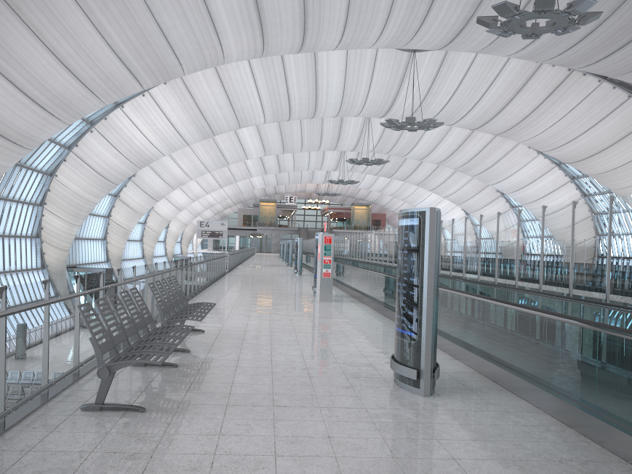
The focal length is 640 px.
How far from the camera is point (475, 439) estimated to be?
198 inches

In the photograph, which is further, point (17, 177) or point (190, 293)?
point (17, 177)

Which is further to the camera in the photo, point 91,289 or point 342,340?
point 342,340

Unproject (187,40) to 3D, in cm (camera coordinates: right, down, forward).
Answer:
(-564, -862, 2816)

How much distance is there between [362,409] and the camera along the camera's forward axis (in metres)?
5.80

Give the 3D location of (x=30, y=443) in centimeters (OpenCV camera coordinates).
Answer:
(-200, 145, 447)

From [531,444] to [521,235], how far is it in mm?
6361

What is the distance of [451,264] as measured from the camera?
1479cm

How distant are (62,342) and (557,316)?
4.76 meters

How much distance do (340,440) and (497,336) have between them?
334 cm

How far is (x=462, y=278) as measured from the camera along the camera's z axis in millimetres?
14005

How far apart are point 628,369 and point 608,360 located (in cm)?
28

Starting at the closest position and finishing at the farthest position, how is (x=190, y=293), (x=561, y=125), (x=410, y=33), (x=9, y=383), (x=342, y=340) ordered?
(x=9, y=383) < (x=342, y=340) < (x=190, y=293) < (x=410, y=33) < (x=561, y=125)

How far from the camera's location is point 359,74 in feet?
143

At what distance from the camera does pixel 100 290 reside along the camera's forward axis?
7.36 m

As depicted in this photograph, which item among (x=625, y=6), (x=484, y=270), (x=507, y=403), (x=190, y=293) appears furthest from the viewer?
(x=625, y=6)

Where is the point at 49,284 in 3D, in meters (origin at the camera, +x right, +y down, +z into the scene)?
(-2.47, 0.44, 5.92)

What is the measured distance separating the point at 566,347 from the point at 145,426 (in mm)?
3700

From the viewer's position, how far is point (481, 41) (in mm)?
32343

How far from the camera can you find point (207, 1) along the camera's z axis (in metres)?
26.2

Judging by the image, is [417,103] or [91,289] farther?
[417,103]

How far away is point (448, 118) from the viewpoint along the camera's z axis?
4995 centimetres

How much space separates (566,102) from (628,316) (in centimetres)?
4156
